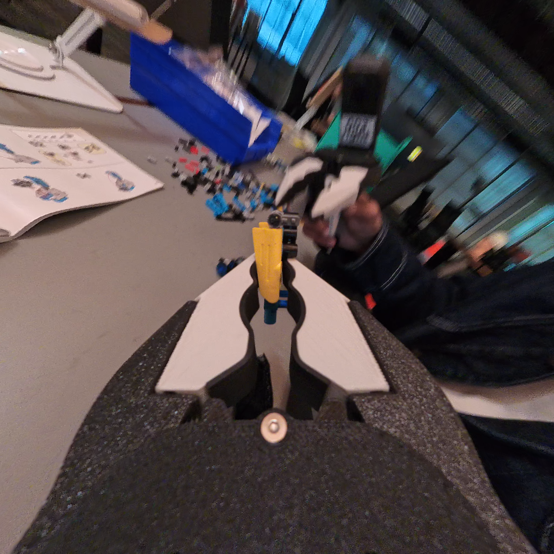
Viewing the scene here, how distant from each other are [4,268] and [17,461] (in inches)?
4.94

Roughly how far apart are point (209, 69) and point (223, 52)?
115.8cm

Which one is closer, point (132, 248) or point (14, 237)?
point (14, 237)

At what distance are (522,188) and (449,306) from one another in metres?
6.717

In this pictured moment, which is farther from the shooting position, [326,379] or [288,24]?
[288,24]

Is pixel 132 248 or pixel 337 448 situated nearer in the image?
pixel 337 448

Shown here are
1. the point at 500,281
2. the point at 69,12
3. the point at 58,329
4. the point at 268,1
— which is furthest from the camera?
the point at 268,1

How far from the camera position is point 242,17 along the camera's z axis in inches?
121.35

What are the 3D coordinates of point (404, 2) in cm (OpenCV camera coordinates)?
(206.3, -444.2, 376.4)

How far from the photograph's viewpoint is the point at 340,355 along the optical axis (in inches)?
2.85

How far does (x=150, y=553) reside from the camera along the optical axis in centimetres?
3.6

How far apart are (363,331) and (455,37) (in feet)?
18.811

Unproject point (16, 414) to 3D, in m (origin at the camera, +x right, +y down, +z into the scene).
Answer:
(-0.138, 0.073, 0.123)

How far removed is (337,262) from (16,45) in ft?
1.894

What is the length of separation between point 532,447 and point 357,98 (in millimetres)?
339

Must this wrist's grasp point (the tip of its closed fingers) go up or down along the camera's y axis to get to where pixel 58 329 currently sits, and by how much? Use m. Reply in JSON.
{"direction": "down", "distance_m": 0.050}

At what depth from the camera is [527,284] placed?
0.291 meters

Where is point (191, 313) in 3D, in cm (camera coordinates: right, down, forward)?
(-3.3, 1.4, 8.8)

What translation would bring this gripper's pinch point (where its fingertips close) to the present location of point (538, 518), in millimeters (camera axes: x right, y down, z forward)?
(176, 177, 4)

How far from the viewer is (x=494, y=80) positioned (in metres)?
3.657

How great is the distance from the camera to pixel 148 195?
298 millimetres

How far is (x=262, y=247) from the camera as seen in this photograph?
115 mm

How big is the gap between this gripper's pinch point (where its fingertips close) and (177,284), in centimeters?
13.0

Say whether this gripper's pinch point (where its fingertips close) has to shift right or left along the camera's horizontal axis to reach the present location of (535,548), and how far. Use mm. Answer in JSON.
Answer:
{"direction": "right", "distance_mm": 167}

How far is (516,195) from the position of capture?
15.802 ft

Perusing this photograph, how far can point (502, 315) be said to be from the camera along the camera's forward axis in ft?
0.924

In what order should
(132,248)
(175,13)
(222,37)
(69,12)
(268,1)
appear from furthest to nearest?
1. (268,1)
2. (69,12)
3. (222,37)
4. (175,13)
5. (132,248)
